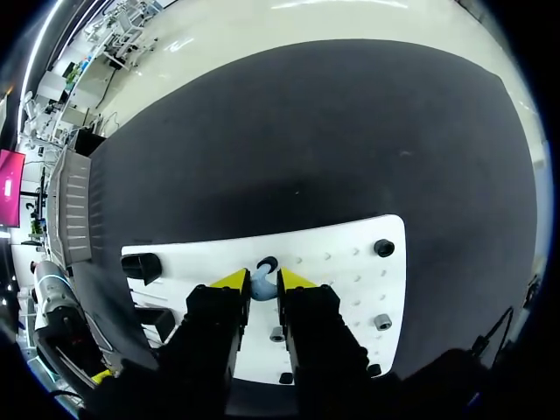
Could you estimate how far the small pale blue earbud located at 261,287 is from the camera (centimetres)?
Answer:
9.4 centimetres
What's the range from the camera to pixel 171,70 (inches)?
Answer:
7.5 inches
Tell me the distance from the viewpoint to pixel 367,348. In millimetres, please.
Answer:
101 millimetres
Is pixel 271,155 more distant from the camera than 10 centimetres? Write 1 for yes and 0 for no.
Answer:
1
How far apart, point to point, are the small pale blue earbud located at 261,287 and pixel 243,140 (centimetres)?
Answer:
11.3 centimetres
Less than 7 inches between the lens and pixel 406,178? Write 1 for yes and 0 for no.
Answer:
1
